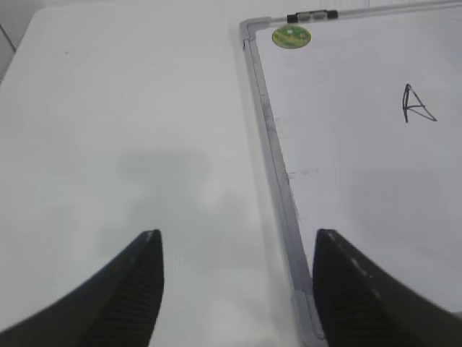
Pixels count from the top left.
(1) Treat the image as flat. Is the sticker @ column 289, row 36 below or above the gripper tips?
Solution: above
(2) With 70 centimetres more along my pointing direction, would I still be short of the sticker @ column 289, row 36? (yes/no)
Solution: no
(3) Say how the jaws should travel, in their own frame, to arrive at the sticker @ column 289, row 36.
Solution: right by 7.7 centimetres, up by 5.7 centimetres, forward by 42.8 centimetres
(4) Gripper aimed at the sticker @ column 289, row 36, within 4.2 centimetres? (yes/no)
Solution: no
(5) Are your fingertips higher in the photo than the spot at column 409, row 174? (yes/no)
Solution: no
